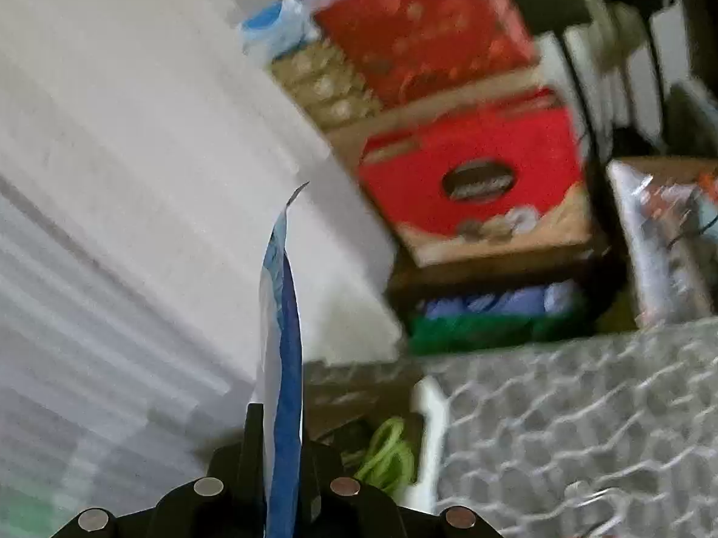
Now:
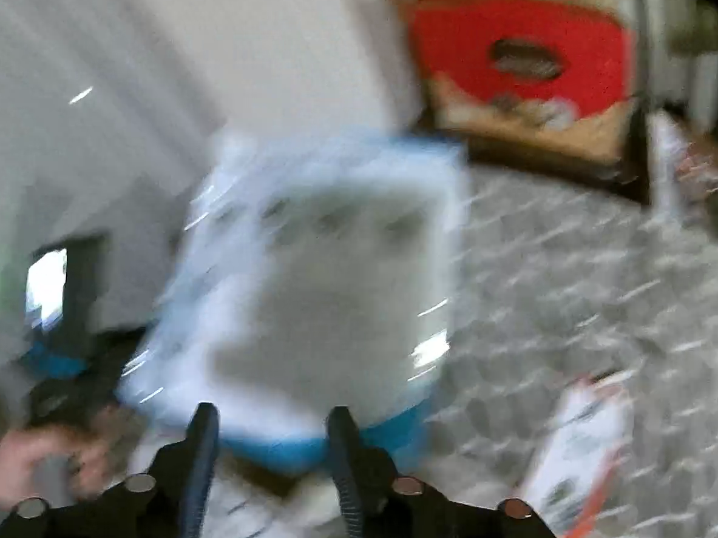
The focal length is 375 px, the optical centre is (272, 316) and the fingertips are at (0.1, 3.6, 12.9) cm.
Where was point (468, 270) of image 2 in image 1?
[457, 471]
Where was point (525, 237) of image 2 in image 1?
[507, 421]
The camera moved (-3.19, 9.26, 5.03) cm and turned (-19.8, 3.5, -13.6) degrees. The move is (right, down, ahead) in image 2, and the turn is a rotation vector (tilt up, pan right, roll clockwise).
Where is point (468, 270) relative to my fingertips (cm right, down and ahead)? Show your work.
Match in image 1: (457, 471)
Lens distortion: too large to triangulate
Depth ~ 24.6 cm
Right of the camera ~ 14.3 cm
Down from the camera ~ -3.4 cm
Offset = (right, down, depth) - fingertips = (14.3, -3.4, 24.6) - (0.1, 3.6, 12.9) = (14.2, -7.0, 11.7) cm
If I closed now, would that point be between the fingertips? no
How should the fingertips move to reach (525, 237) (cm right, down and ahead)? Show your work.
Match in image 1: (507, 421)
Lens distortion: too large to triangulate
Depth ~ 23.1 cm
Right of the camera ~ 19.1 cm
Down from the camera ~ -6.0 cm
Offset = (right, down, depth) - fingertips = (19.1, -6.0, 23.1) - (0.1, 3.6, 12.9) = (19.0, -9.6, 10.2) cm
If I closed now, would that point be between the fingertips? no
